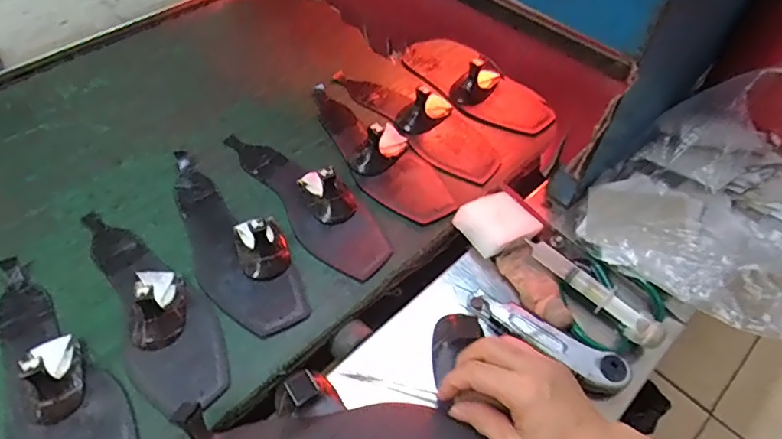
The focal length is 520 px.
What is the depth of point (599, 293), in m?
0.477
